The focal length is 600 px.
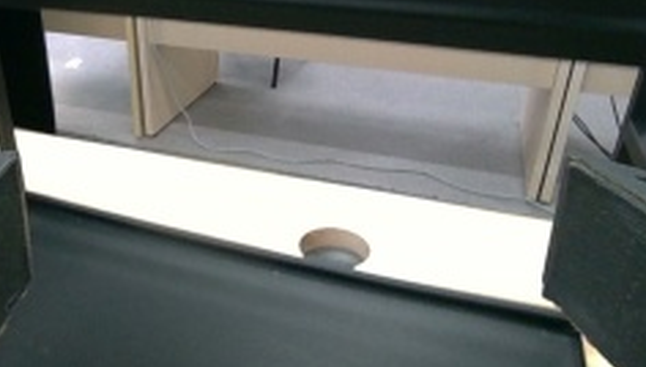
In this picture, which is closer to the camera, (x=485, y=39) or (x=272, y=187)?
(x=485, y=39)

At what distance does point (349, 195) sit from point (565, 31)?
242mm

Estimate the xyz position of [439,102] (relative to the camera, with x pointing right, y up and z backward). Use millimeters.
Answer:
(402, 291, -2189)

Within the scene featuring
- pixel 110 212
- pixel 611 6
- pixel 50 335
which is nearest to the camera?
pixel 611 6

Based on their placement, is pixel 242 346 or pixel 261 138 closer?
pixel 242 346

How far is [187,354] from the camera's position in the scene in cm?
31.7

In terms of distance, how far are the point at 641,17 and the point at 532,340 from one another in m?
0.187

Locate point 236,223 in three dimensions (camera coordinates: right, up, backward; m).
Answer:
(-0.063, -0.028, -0.428)

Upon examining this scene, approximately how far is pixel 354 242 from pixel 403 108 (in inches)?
69.68

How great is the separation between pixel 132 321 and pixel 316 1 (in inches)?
7.94

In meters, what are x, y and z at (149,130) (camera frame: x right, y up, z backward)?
(-0.559, 0.170, -1.847)

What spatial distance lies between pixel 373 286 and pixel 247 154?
1.447 meters

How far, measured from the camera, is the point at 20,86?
131.9 centimetres

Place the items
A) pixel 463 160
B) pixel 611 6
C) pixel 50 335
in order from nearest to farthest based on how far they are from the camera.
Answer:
1. pixel 611 6
2. pixel 50 335
3. pixel 463 160

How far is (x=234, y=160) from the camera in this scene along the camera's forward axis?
1.767 m

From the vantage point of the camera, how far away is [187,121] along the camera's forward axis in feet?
6.398

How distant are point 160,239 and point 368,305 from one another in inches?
5.60

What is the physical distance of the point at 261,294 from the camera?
364 millimetres

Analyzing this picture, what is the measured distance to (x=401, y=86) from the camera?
7.562 feet

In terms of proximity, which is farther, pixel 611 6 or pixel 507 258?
pixel 507 258

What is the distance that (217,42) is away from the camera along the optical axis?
1669 mm

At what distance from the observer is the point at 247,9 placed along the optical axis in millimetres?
289

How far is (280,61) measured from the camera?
2.471m
